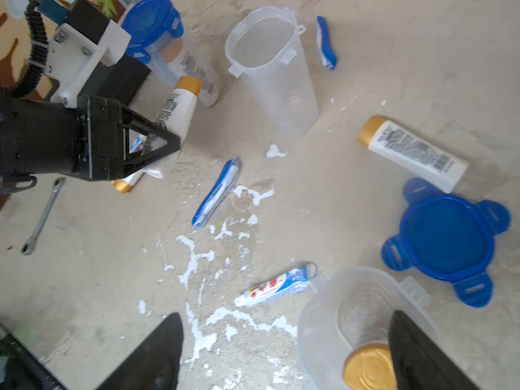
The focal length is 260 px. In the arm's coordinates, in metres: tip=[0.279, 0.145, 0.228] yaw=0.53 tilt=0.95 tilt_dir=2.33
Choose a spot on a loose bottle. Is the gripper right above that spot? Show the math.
Loose bottle: pixel (412, 156)
Going straight down, the gripper lands at: (346, 318)
Error right in the picture ≈ 0.091 m
Error up in the picture ≈ 0.153 m
Picture right, in the arm's axes = (cos(yaw), sin(yaw)) = (cos(0.53), sin(0.53)) = (0.863, 0.506)
Picture up, in the arm's axes = (-sin(yaw), cos(yaw)) = (-0.506, 0.863)
Move = error right × picture right + error up × picture up = 0.091 × (0.863, 0.506) + 0.153 × (-0.506, 0.863) = (0.001, 0.178) m
Goal = tip + move = (0.279, 0.145) + (0.001, 0.178) = (0.280, 0.323) m
Distance to move = √(0.001² + 0.178²) = 0.178 m
Lined up (within 0.02 m)? 0.178 ≥ 0.02, so no
